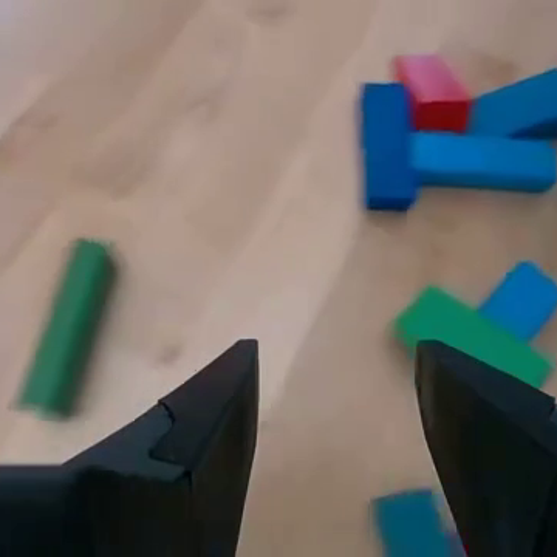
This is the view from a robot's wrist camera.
Q: Tell me how the hand must move, in its own frame, to be at the red half-round block at (440, 95). I need it in inches. Number only. Count right and down and forward as positive.
A: [+2.7, -2.3, +7.1]
Q: Sideways, where's the green block at (51, 389) compared to the fingertips? I need it in inches. Number only. Positive means right.
A: -4.0
Q: For the fingertips to meet the blue block at (533, 109), what sideways, vertical and forward/back shift is required? I need it in inches. Number only. Count right and down and forward as positive.
A: [+4.8, -2.1, +7.4]
Q: Forward gap along the tool axis between gripper tips and the green block at (51, 389)? I need it in inches. Number only.
A: 2.7
